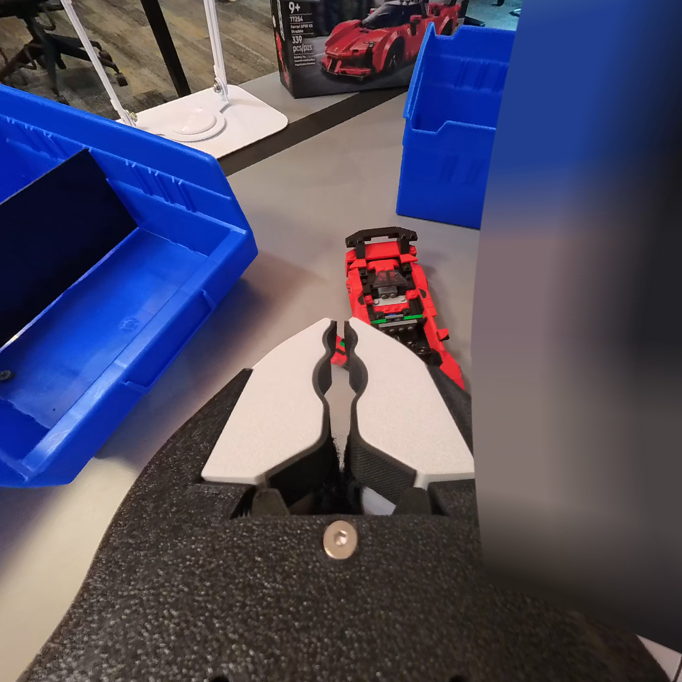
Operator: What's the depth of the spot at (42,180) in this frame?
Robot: around 21.4 centimetres
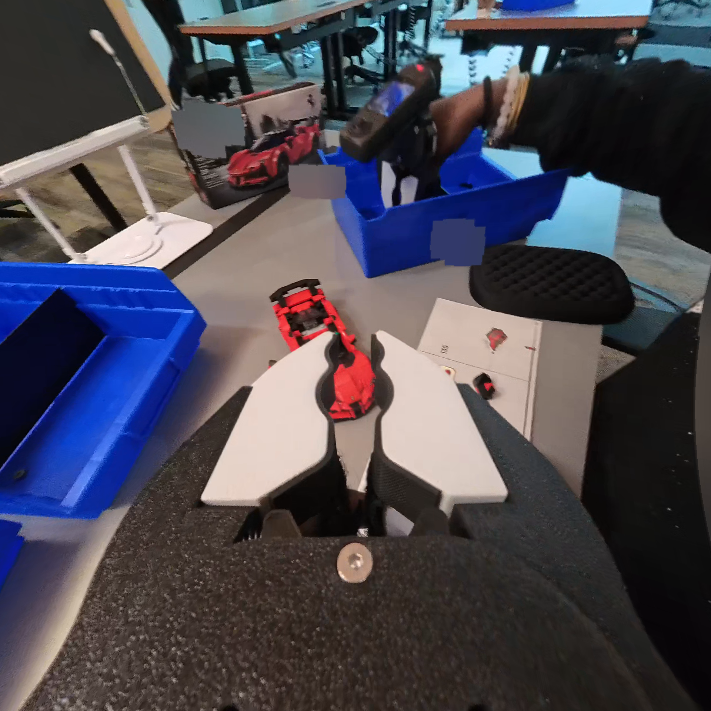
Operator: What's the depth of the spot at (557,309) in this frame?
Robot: around 34.7 centimetres
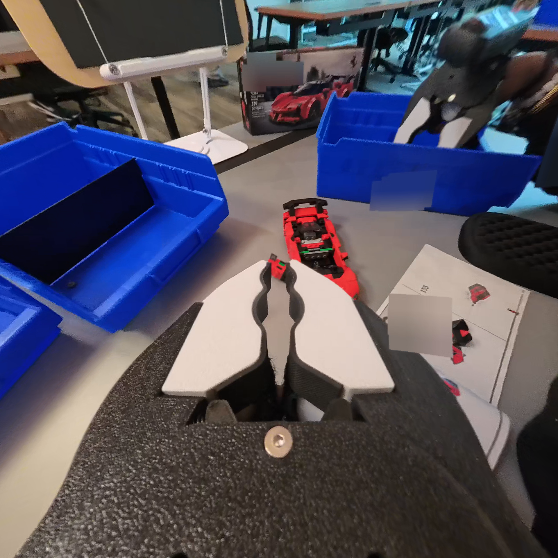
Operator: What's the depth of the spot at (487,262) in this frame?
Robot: around 30.1 centimetres
